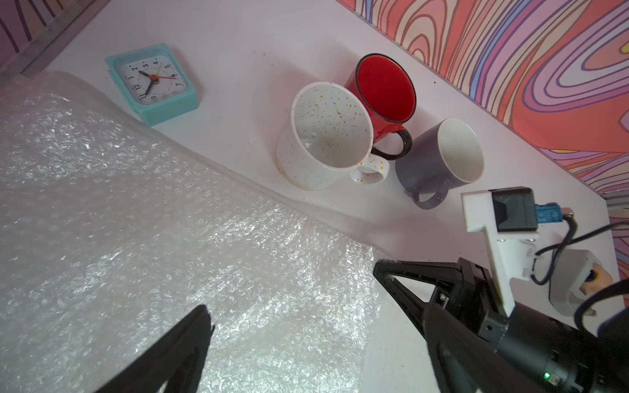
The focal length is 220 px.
Numbering them 1 and 2 from the left in this photo, which gets number 1, the white mug located at (299, 163) or the clock located at (151, 84)? Answer: the clock
In a mirror-image copy of this picture, where would the clock located at (151, 84) be relative to the white mug located at (299, 163): right or left? Answer: right
